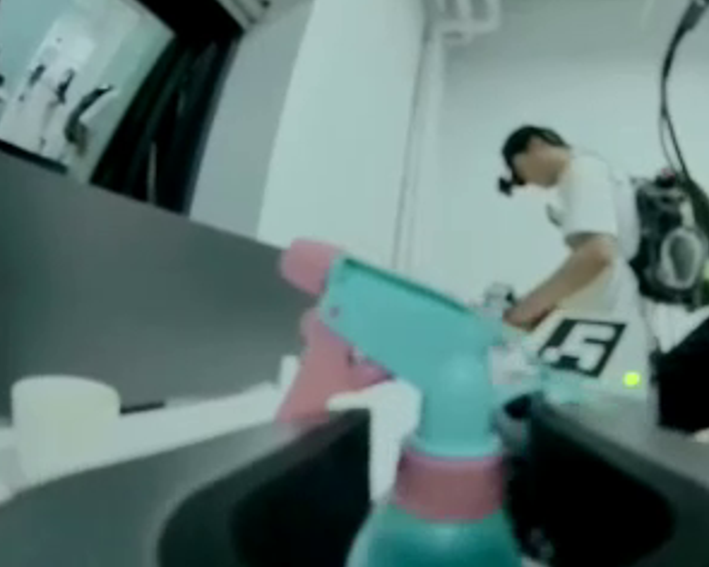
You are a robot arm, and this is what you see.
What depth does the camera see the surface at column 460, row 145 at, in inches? Looks like 81.0 inches.
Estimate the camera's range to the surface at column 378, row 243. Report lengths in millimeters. Roughly 1603 millimeters from the viewpoint.
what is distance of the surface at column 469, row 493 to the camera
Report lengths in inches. About 4.0 inches.
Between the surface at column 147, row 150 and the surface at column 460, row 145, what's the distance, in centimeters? Just about 172.5 centimeters.
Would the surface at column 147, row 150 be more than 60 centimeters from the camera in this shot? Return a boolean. True
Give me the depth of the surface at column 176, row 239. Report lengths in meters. 0.444 meters.
